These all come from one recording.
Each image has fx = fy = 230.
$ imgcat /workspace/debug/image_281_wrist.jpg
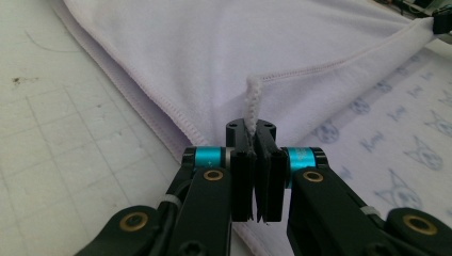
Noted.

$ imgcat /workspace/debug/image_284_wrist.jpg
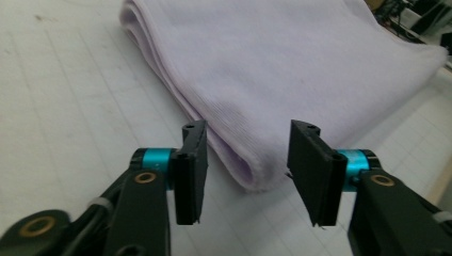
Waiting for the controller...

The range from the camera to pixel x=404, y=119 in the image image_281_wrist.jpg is 19.8 centimeters.
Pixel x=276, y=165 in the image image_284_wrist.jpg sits 11.5 centimeters from the camera.
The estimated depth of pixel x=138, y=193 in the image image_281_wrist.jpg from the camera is 11.3 centimeters.
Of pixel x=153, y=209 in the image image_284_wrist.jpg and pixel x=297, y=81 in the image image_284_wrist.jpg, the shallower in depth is pixel x=153, y=209 in the image image_284_wrist.jpg.
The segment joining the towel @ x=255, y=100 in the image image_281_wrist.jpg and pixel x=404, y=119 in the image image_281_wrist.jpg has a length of 16.0 centimeters.
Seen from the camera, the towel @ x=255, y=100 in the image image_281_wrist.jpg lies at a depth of 11.9 centimeters.
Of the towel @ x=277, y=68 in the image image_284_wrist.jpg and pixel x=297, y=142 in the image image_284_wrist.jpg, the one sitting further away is the towel @ x=277, y=68 in the image image_284_wrist.jpg.
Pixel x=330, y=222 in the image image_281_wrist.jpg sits 5.4 centimeters from the camera.
